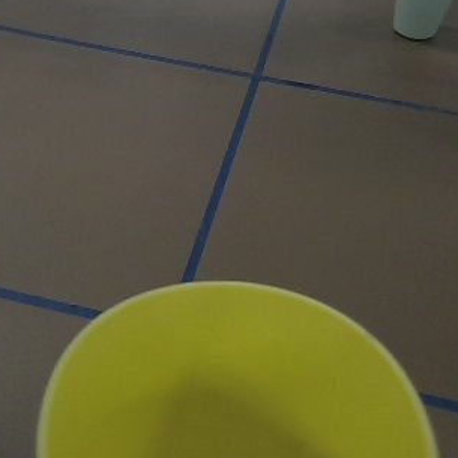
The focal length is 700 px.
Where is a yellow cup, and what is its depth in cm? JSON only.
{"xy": [212, 406], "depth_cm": 16.9}
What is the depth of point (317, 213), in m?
0.673
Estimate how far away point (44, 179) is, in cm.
69.1
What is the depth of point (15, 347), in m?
0.542
